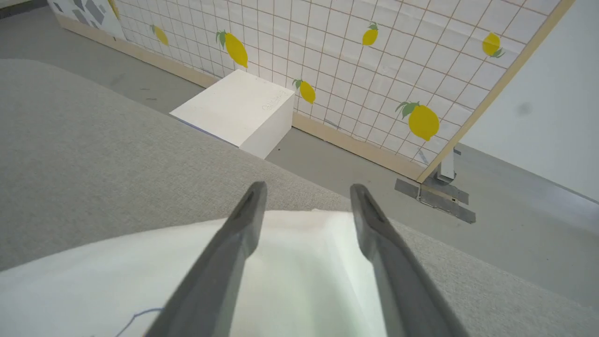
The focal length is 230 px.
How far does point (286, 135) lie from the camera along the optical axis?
82.1 cm

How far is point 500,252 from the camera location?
615 mm

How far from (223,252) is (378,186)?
27.56 inches

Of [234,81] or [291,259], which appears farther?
[234,81]

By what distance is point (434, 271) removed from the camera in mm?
195

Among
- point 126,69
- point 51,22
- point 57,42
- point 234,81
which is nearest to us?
point 234,81

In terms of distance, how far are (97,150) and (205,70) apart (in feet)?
2.416

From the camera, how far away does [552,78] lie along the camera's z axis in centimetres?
55.3

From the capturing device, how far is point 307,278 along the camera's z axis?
6.78 inches

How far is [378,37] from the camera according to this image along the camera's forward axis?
1.711ft

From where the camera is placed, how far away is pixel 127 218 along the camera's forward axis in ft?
0.598

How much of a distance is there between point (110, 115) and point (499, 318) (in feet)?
1.425

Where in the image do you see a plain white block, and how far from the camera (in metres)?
(238,110), 0.640 metres

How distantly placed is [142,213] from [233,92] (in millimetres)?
573

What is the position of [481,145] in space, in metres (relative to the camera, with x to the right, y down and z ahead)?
(0.604, -0.074, 0.749)

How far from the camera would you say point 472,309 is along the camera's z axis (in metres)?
0.177

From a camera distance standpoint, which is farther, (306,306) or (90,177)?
(90,177)

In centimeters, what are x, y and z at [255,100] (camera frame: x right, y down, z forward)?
(-12.8, -19.9, 67.7)
